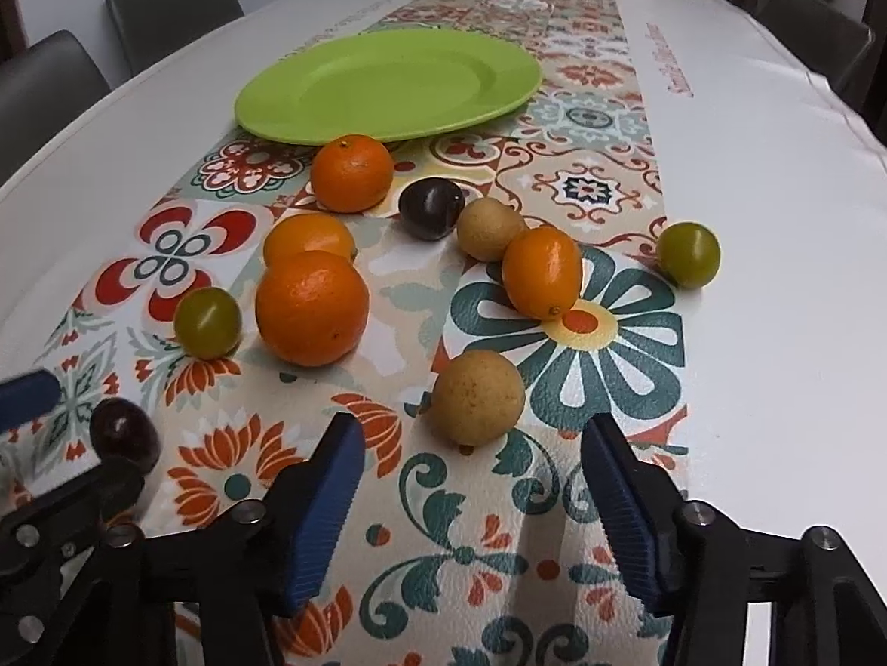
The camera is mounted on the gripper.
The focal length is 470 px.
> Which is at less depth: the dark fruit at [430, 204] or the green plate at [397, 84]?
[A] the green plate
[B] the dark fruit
[B]
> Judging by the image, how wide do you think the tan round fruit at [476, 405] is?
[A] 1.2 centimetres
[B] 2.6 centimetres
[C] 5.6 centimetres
[B]
